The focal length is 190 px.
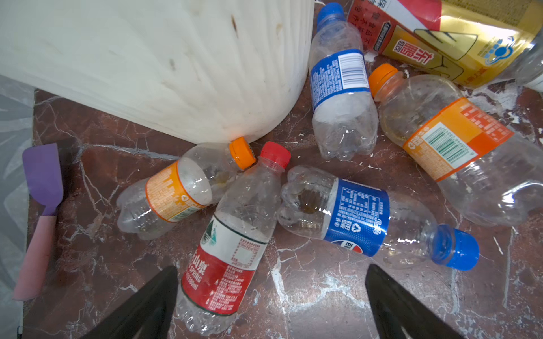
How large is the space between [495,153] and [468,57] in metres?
0.084

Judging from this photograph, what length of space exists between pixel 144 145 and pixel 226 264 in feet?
0.701

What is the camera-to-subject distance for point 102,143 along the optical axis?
294 mm

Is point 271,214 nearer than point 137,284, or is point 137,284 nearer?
point 271,214

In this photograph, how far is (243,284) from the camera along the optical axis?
0.174m

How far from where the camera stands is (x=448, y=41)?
0.164 meters

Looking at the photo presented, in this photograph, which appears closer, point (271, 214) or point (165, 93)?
point (165, 93)

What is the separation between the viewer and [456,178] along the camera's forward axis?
5.94 inches

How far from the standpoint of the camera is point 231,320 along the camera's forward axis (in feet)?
0.574

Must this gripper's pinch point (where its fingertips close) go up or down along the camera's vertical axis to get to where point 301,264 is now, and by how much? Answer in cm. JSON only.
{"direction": "down", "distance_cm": 4.9}

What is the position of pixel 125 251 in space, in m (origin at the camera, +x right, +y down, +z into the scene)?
(-0.198, 0.106, 0.260)

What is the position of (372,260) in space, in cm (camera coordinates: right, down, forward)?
(10.7, 9.0, 19.9)

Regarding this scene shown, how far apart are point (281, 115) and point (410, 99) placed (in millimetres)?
125

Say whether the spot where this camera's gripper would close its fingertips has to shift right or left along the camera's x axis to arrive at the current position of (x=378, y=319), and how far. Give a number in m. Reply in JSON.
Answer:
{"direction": "right", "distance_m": 0.048}

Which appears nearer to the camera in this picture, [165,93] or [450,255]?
[165,93]

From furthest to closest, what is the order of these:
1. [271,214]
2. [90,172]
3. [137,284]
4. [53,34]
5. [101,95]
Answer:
1. [90,172]
2. [137,284]
3. [271,214]
4. [101,95]
5. [53,34]

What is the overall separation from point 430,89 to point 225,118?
179mm

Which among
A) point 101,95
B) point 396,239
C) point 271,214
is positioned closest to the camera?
point 101,95

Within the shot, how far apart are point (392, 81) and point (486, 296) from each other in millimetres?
207

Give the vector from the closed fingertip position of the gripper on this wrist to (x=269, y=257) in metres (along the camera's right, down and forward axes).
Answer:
(-0.001, 0.046, 0.126)

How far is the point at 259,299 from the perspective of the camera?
0.216 meters

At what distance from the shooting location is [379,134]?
0.215m

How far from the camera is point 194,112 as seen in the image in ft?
0.444

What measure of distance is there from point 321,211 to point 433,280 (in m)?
0.138

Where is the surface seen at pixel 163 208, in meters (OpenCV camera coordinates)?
(-0.108, 0.037, 0.193)

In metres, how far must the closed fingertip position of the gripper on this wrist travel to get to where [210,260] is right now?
0.091

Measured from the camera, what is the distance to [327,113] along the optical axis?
0.178 m
